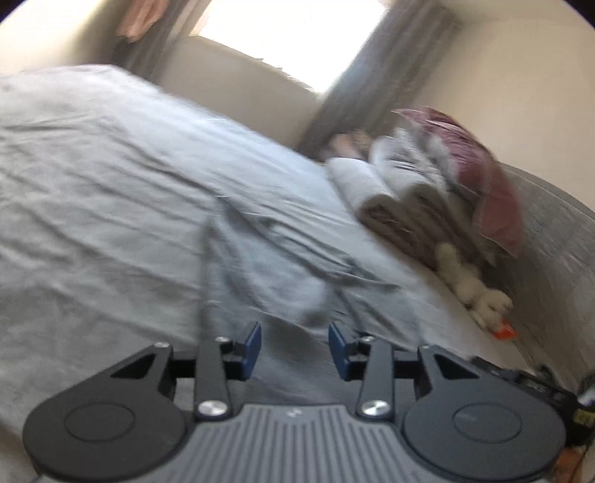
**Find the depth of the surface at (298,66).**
It's 80.2 inches away.

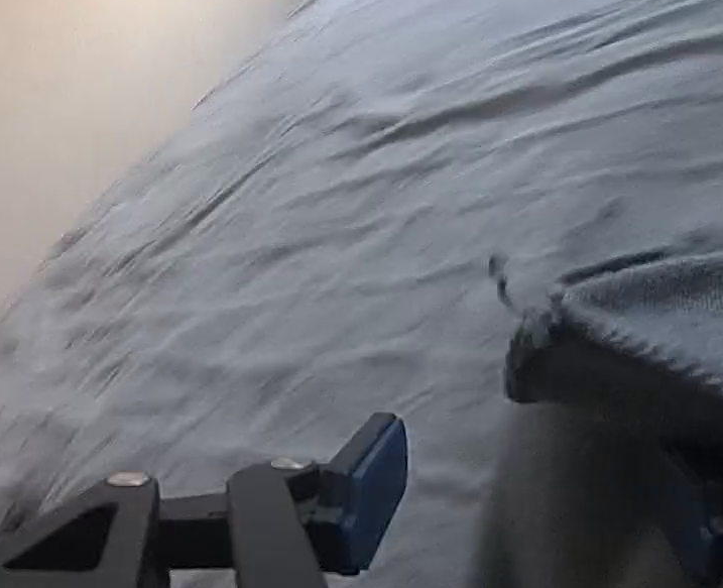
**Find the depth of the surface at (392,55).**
It's 30.2 inches away.

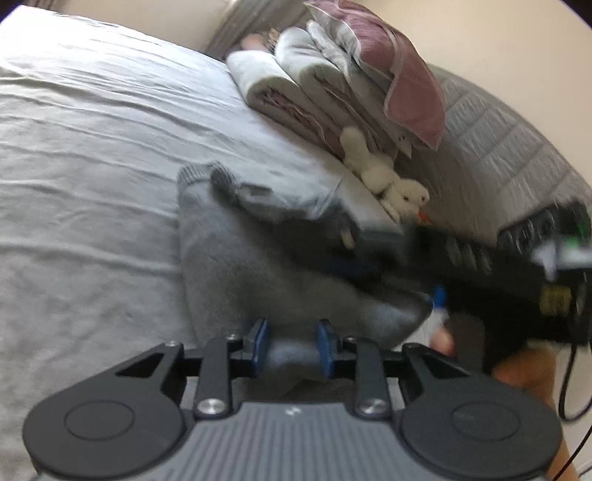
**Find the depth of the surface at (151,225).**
It's 7.2 inches away.

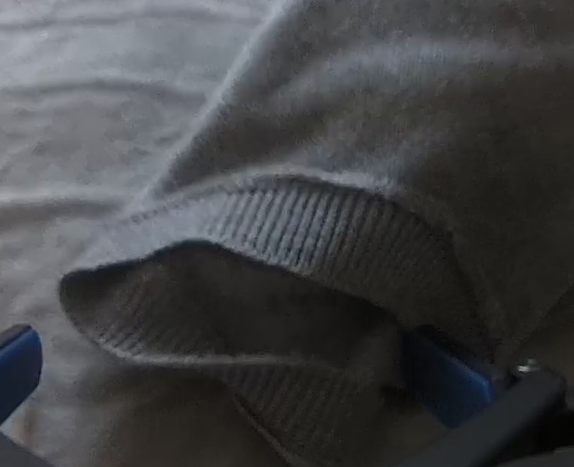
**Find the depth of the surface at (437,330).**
It's 5.0 inches away.

